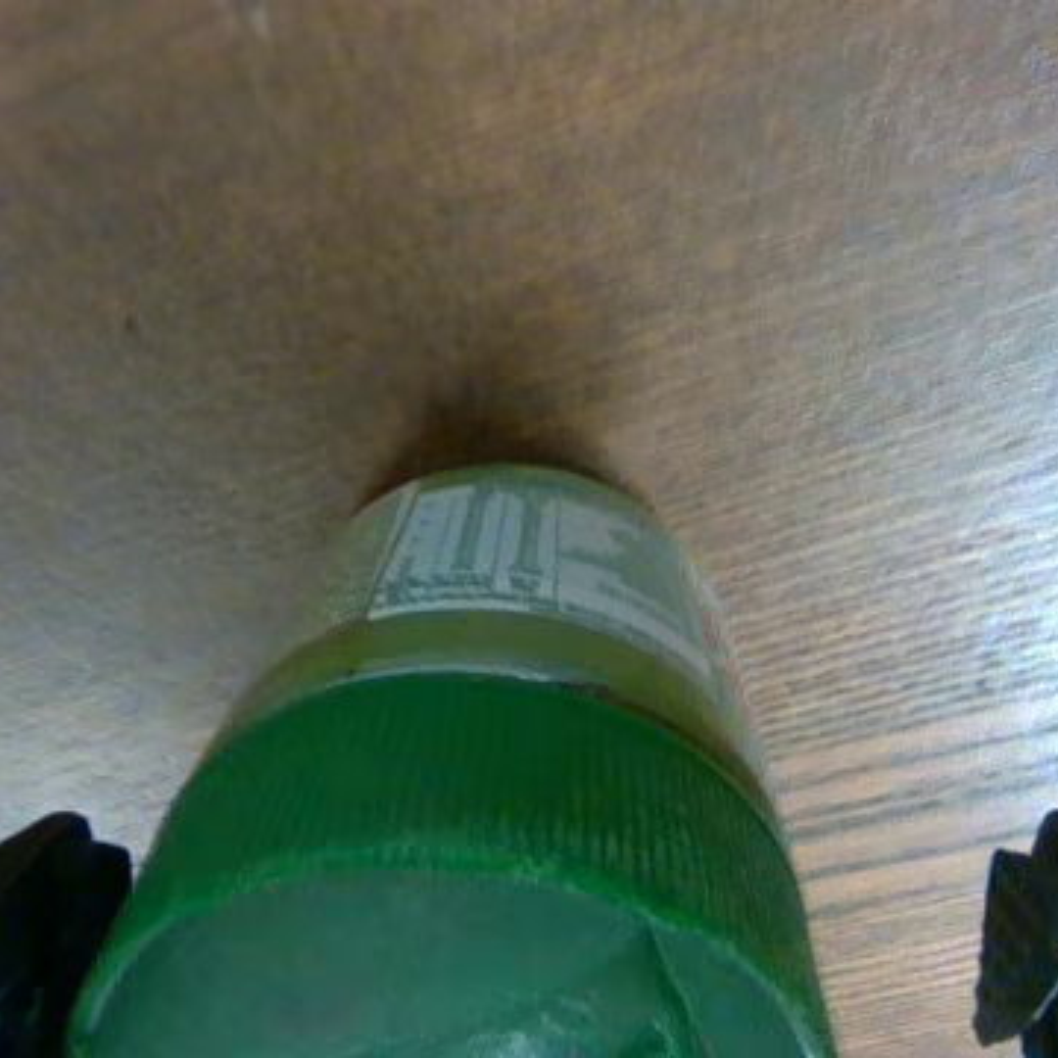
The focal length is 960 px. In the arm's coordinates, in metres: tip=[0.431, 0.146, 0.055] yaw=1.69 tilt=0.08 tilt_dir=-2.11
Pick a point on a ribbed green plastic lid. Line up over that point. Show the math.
Ribbed green plastic lid: at (498, 803)
Spot straight below the gripper: (532, 599)
Gap right in the picture ≈ 0.001 m
Gap up in the picture ≈ 0.022 m, after correcting for the viewing angle (in raw pixels, the point is below the landing spot)
Picture right, in the arm's axes = (cos(yaw), sin(yaw)) = (cos(1.69), sin(1.69)) = (-0.119, 0.993)
Picture up, in the arm's axes = (-sin(yaw), cos(yaw)) = (-0.993, -0.119)
Move = gap right * picture right + gap up * picture up = 0.001 * (-0.119, 0.993) + 0.022 * (-0.993, -0.119) = (-0.022, -0.002) m
Goal = tip + move = (0.431, 0.146) + (-0.022, -0.002) = (0.409, 0.144) m
Distance to move = sqrt((-0.022)^2 + (-0.002)^2) = 0.022 m
Lined up before the move (within 0.02 m)? 0.022 >= 0.02, so no
